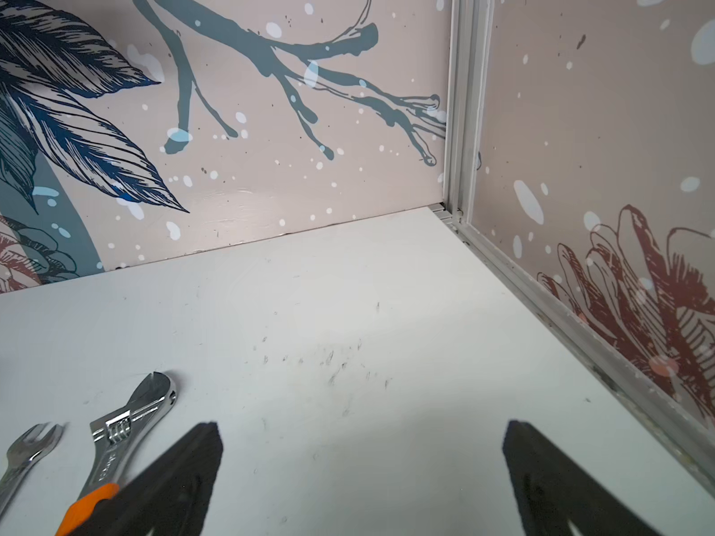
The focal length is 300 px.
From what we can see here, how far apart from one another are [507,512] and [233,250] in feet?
1.33

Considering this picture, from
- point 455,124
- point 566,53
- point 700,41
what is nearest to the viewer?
point 700,41

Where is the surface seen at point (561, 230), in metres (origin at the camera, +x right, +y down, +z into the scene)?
(0.223, -0.038, 0.329)

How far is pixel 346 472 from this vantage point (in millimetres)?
192

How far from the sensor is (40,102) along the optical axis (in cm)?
37.6

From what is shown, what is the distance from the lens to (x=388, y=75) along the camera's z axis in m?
0.45

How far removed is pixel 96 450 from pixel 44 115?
413mm

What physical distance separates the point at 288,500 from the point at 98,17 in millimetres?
513

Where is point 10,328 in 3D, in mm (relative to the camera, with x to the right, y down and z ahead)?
(-376, 61, 324)

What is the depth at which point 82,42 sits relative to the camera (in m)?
0.36

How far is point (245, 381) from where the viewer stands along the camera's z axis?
25.1 cm

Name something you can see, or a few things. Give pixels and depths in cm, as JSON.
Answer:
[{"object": "orange-handled adjustable wrench", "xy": [129, 427], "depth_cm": 22.3}]

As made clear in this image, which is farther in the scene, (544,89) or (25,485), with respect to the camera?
(544,89)

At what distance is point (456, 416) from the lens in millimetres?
217

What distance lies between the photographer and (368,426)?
0.707 feet

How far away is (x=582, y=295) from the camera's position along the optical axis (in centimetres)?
31.1

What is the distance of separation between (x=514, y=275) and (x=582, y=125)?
0.16 meters

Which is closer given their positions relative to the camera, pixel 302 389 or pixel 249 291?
pixel 302 389
